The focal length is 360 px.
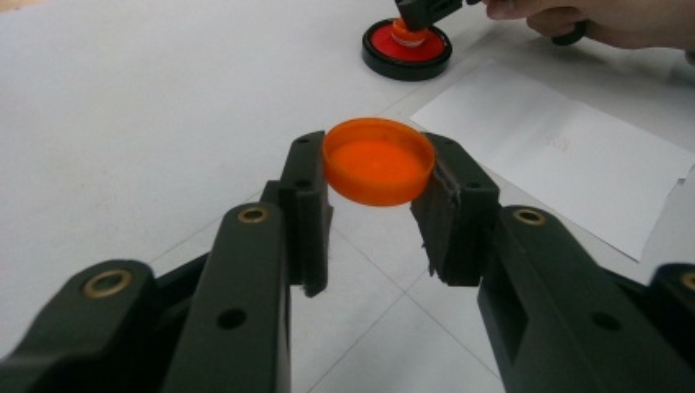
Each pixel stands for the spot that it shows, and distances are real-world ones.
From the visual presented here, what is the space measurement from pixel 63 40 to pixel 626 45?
1.440 feet

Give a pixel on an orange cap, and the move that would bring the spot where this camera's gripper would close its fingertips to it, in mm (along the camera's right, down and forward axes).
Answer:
(379, 161), offset (5, -6, -1)

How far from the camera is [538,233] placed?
0.240ft

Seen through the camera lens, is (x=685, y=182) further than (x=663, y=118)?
No

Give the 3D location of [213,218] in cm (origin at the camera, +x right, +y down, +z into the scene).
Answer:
(-6.9, 1.1, 18.3)

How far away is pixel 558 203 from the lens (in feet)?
0.66

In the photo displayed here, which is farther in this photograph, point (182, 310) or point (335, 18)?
point (335, 18)

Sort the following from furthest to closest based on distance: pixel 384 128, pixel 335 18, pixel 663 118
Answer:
1. pixel 335 18
2. pixel 663 118
3. pixel 384 128

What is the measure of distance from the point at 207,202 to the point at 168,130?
0.07m

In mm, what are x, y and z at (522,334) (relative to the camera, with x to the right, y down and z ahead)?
(35, 28, 71)

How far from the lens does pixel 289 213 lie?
8.5 centimetres

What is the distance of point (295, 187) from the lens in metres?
0.08

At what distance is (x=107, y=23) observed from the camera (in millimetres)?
292

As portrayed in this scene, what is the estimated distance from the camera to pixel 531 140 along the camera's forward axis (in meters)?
0.23

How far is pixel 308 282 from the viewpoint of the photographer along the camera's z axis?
90 mm

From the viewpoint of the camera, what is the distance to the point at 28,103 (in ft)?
0.75

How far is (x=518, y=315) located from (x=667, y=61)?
349mm

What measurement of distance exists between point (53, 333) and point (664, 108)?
1.155ft
